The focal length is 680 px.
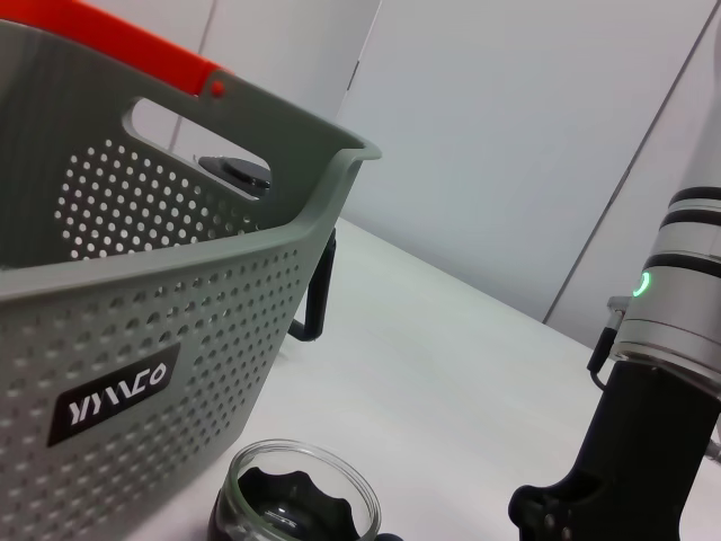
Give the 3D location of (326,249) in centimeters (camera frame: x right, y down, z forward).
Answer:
(-2.0, -1.9, 49.6)

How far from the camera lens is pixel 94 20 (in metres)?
0.43

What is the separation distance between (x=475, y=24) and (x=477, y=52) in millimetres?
36

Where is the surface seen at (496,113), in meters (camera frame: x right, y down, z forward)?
(0.194, -0.220, 0.936)

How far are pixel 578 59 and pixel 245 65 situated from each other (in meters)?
0.44

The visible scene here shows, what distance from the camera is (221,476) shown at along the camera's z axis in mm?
381

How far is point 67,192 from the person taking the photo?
0.46 meters

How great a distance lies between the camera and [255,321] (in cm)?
32.1

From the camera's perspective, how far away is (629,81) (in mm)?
869

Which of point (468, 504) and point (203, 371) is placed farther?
point (468, 504)

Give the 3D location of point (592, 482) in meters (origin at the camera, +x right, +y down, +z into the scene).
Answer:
(0.104, 0.091, 0.302)

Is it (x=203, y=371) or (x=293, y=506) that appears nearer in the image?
(x=203, y=371)

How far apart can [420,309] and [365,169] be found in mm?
319

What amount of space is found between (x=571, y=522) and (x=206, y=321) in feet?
0.57

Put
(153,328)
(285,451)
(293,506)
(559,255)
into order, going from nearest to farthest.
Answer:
(153,328) → (293,506) → (285,451) → (559,255)

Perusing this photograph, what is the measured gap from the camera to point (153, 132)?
616mm

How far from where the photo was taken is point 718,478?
661 mm

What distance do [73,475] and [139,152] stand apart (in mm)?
254

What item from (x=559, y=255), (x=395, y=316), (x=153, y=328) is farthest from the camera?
(x=559, y=255)

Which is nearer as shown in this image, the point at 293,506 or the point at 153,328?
the point at 153,328

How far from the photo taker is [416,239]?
1014mm

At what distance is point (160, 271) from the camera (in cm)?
21.2

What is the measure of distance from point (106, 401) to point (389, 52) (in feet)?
2.71
